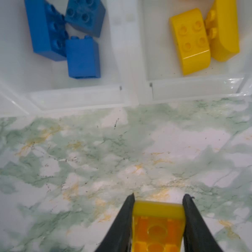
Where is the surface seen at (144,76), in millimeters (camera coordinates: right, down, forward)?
(16, -40, 119)

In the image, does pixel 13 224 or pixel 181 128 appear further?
pixel 13 224

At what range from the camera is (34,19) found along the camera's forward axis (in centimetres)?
16.2

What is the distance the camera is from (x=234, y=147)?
0.16 meters

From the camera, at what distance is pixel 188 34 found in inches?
5.48

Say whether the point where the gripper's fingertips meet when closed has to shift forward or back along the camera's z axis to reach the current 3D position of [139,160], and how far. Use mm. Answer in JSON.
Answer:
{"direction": "forward", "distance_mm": 100}

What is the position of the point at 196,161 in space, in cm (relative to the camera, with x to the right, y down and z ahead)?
(9.5, 4.4, 17.5)

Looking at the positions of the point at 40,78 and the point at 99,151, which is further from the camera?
the point at 99,151

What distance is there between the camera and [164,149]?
0.18 metres

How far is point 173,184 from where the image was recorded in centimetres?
18.7

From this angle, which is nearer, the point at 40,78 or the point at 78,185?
the point at 40,78

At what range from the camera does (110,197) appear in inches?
8.26

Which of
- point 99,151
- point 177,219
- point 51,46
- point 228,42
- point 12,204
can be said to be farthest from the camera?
point 12,204

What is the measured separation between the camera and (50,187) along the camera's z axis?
8.97 inches

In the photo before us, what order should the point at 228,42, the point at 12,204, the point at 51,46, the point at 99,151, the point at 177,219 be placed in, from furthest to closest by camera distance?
the point at 12,204 > the point at 99,151 > the point at 51,46 > the point at 228,42 > the point at 177,219

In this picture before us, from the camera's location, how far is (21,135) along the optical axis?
0.23m

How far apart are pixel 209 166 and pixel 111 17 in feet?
0.61

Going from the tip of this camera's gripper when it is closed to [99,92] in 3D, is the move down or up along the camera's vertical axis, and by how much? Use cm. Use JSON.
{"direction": "up", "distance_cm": 7.9}

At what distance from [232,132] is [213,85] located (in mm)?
78

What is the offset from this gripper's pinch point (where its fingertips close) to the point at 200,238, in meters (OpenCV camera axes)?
(0.013, -0.003, -0.037)

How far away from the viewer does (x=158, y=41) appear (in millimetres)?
164

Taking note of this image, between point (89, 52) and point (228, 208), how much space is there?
25.9cm

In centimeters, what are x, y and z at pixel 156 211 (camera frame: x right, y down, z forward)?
(1.8, 4.6, 8.0)

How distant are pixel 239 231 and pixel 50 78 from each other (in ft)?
1.03

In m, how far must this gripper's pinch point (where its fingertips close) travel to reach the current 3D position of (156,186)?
0.11

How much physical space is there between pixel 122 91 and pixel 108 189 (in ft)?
0.45

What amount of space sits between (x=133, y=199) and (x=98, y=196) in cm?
13.8
